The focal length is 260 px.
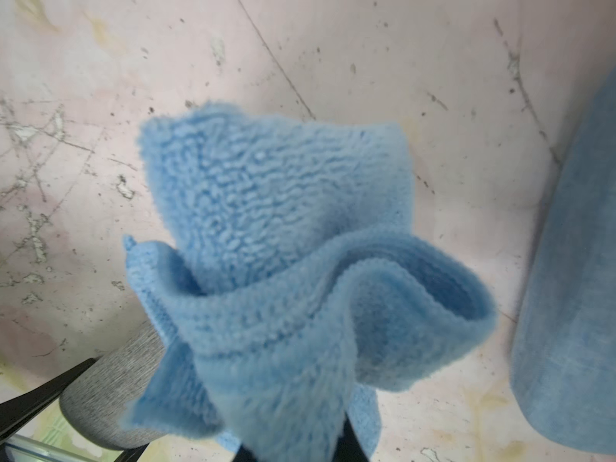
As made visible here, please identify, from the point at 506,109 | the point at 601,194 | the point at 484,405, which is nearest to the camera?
the point at 601,194

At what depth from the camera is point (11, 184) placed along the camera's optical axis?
152 millimetres

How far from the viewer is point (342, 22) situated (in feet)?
0.351

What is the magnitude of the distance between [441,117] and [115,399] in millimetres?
228

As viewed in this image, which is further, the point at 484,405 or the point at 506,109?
the point at 484,405

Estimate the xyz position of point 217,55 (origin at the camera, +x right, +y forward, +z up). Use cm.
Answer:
(-4.2, 11.6, 7.5)

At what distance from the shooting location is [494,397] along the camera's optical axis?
16.3 centimetres

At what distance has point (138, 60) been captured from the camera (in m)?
0.120

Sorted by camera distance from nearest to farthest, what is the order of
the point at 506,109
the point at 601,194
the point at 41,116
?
the point at 601,194
the point at 506,109
the point at 41,116

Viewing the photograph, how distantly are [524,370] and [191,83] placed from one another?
20.2 cm

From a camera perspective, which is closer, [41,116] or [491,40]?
[491,40]

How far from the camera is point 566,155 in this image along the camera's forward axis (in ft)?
0.376

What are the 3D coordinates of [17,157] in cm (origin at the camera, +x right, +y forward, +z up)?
(-17.5, 14.5, 4.1)

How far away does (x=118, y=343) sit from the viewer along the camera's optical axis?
0.188m

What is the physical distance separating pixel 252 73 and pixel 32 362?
0.935 feet

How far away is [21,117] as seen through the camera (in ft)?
0.448

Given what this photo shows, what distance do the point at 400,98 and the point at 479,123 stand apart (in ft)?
0.113

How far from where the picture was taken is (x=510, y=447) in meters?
0.175

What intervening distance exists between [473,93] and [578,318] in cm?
9.0

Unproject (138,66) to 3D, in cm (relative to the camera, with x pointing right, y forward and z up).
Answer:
(-8.3, 12.1, 7.5)

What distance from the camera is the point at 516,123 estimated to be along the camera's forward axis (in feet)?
0.369

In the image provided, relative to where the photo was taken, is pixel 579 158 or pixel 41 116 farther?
pixel 41 116
